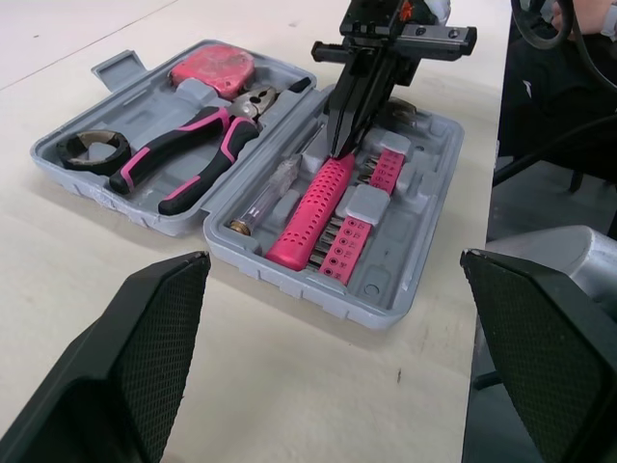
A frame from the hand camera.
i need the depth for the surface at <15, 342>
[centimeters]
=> It's 18.3cm away.
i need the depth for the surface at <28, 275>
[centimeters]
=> Its depth is about 20.5cm.
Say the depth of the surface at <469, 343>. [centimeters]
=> The depth is 20.4cm.
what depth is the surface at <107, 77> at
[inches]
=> 11.0in.
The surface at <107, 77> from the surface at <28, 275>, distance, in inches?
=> Estimated: 6.2in.
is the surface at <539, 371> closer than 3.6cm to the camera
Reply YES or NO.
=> NO
